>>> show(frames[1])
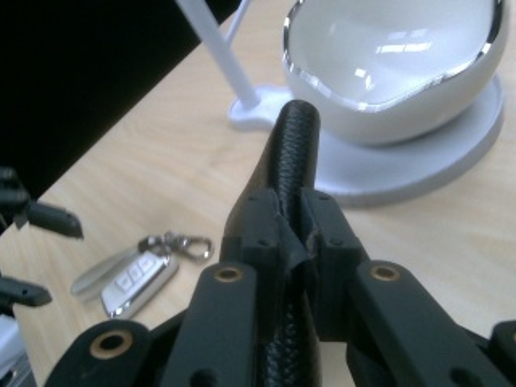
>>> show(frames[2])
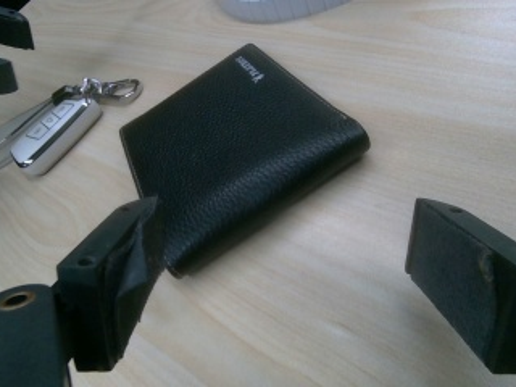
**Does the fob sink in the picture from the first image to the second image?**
No

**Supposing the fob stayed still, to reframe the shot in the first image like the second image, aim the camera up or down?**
Down

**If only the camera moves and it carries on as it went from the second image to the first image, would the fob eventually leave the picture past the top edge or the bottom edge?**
The bottom edge

